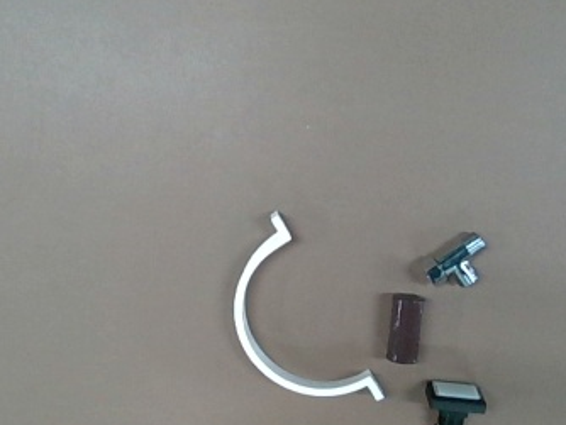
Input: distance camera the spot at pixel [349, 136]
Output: Maybe 23.8 in.
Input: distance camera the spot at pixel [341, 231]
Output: Maybe 24.1 in.
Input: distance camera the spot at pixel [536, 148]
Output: Maybe 23.5 in.
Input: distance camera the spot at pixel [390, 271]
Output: Maybe 24.2 in.
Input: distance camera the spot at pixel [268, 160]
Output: Maybe 24.1 in.
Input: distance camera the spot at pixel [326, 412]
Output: Maybe 24.8 in.
